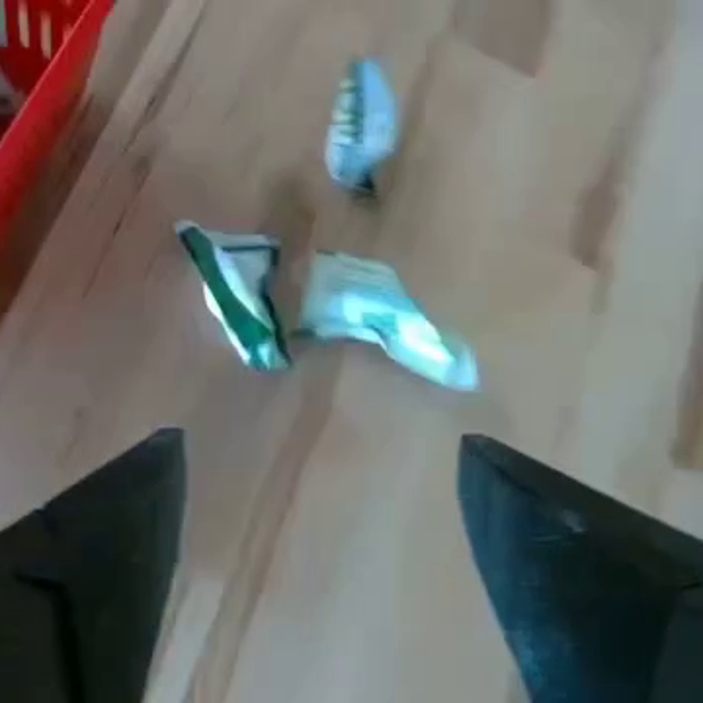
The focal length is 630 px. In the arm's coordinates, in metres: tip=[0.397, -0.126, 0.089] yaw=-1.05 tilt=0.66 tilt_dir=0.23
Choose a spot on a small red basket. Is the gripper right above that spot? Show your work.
Small red basket: at (45, 32)
Spot straight below the gripper: (248, 497)
Offset right in the image ≈ -0.067 m
Offset up in the image ≈ 0.127 m
Image right, in the arm's axes = (cos(yaw), sin(yaw)) = (cos(-1.05), sin(-1.05)) = (0.498, -0.867)
Image up, in the arm's axes = (-sin(yaw), cos(yaw)) = (0.867, 0.498)
Move = offset right × image right + offset up × image up = -0.067 × (0.498, -0.867) + 0.127 × (0.867, 0.498) = (0.077, 0.121) m
Target = tip + move = (0.397, -0.126) + (0.077, 0.121) = (0.474, -0.005) m
Length of the move = √(0.077² + 0.121²) = 0.143 m
Lined up (within 0.02 m)? 0.143 ≥ 0.02, so no
